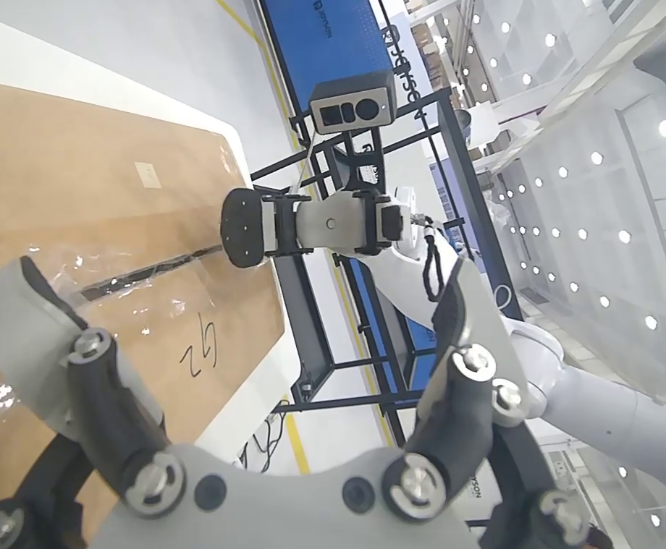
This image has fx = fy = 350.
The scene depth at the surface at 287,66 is 311 centimeters.
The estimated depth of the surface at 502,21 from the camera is 470 centimeters.
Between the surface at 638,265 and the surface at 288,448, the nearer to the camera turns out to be the surface at 288,448.
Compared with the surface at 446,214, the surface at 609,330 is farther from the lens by 189 centimeters.
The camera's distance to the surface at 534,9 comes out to 424 centimeters.
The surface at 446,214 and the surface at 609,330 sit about 346 centimeters from each other.
